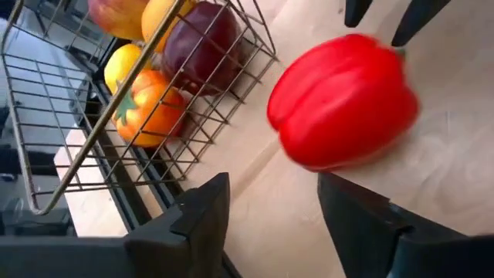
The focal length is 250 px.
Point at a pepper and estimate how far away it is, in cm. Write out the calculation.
Position in the image: (343, 103)
Edge pixels: (278, 136), (402, 69)
Apparent span = sqrt((402 - 278)**2 + (136 - 69)**2) = 141 px
True span ~ 7.3 cm
Distance = focal length * true span / apparent span = 250 * 7.3 / 141 = 12.9 cm
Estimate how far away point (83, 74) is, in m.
0.395
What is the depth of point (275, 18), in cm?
24.5
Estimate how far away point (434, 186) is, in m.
0.157
